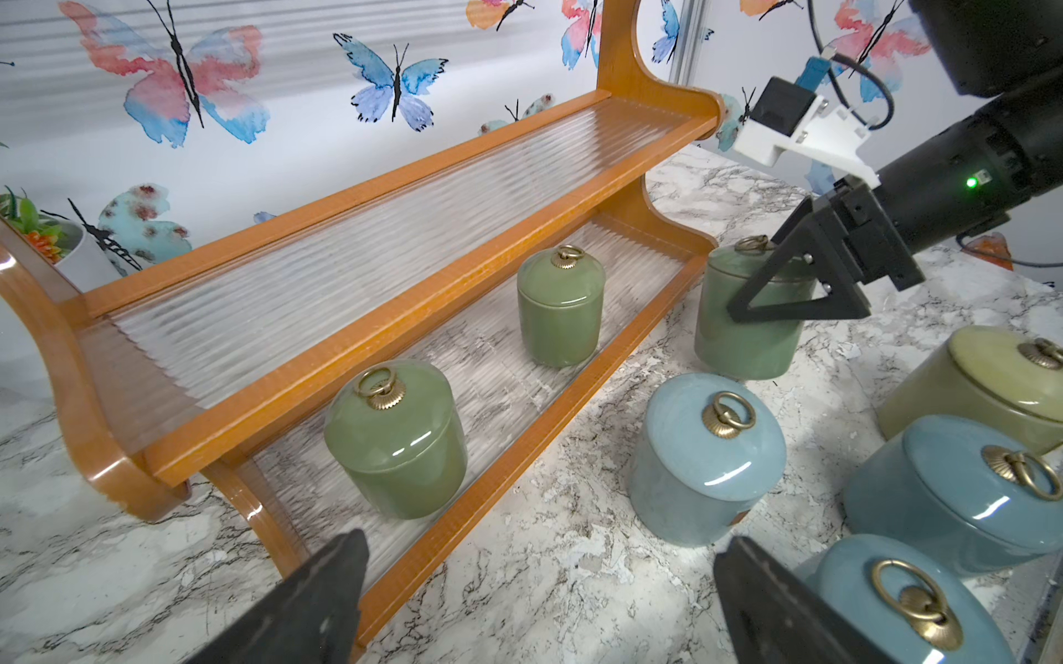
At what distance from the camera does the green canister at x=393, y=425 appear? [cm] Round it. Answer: Around 21 cm.
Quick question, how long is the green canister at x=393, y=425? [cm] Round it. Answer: About 10 cm, I think.
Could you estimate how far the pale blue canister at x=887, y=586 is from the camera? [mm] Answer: Roughly 166 mm from the viewpoint.
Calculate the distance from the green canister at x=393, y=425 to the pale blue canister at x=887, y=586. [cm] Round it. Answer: 25 cm or so.
